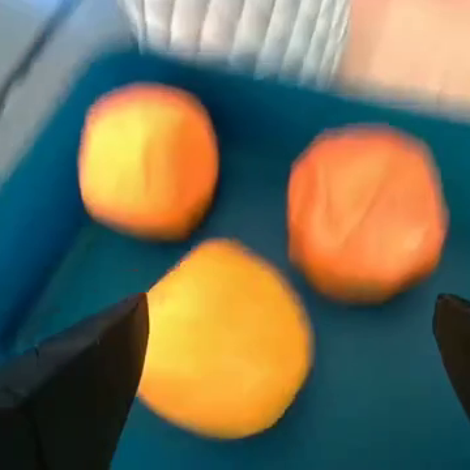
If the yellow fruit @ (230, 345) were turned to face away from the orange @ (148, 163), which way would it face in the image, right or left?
right
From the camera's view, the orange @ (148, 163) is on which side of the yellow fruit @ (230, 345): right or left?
left
